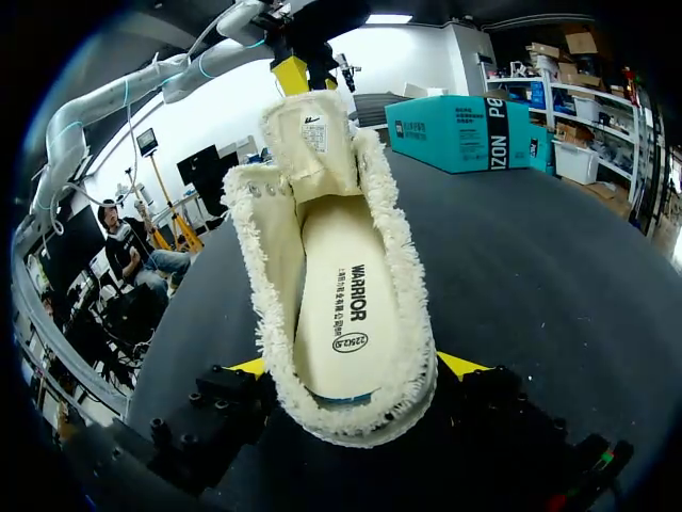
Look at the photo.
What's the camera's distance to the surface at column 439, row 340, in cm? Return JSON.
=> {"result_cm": 11.8}
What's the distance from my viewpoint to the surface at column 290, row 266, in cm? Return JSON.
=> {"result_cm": 12.0}
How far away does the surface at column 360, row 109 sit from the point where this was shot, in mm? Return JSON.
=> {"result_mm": 2212}
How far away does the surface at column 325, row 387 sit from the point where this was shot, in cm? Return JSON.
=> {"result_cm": 7.7}
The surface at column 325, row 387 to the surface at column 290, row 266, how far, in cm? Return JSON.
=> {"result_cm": 6.9}
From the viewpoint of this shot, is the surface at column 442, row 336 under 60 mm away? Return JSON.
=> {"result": false}
